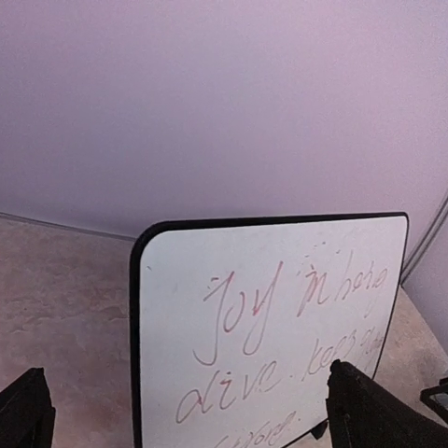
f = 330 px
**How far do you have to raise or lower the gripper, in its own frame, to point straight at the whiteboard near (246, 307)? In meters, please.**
The gripper should go 0.084 m down.

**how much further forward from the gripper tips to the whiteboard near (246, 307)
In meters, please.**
0.137 m.

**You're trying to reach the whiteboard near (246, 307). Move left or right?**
Right, that's it.

